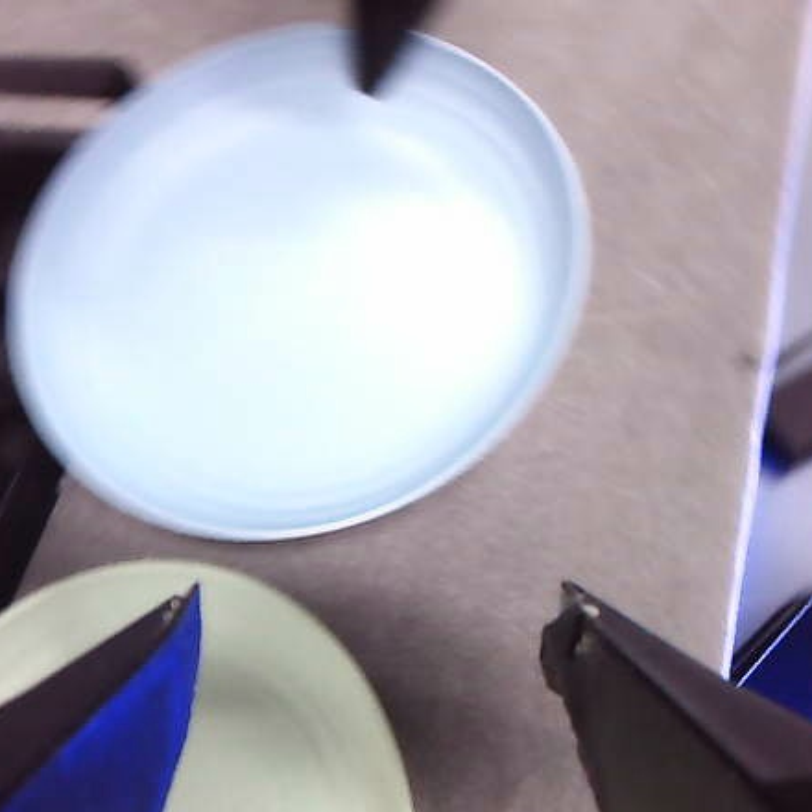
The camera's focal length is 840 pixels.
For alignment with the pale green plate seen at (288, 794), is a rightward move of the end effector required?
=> no
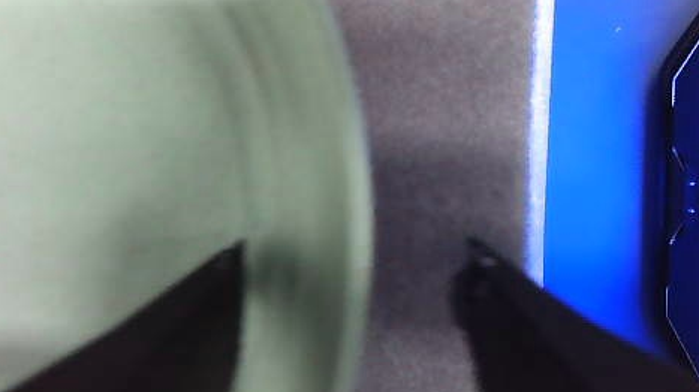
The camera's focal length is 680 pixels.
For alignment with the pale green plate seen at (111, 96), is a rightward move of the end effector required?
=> no
